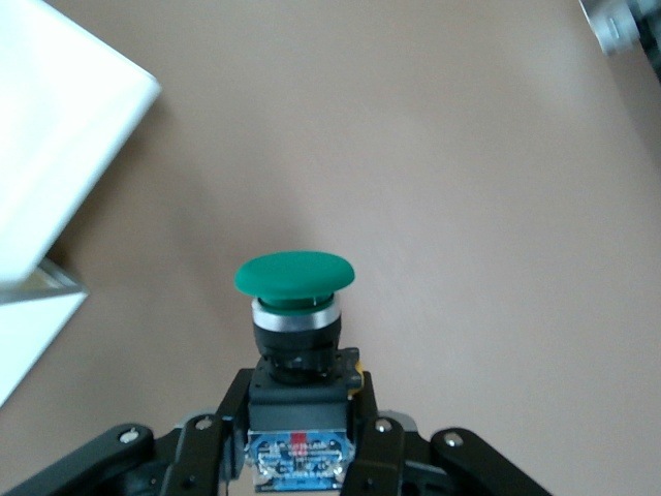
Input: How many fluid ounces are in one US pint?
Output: 16 fluid ounces
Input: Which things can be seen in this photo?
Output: Push button, black gripper fingers, white box-like objects, beige surface, partly visible metallic object
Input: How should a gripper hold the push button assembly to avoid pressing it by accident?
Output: Grip it by the sides of its body and keep clear of the top.
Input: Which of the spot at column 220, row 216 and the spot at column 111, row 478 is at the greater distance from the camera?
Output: the spot at column 220, row 216
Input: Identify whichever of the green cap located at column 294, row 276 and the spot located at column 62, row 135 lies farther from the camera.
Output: the spot located at column 62, row 135
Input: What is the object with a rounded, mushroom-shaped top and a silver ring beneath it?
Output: It looks like a green mushroom-head push button.
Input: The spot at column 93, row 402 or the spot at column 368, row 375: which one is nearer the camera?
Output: the spot at column 368, row 375
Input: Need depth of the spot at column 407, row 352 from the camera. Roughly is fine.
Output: approx. 0.39 m
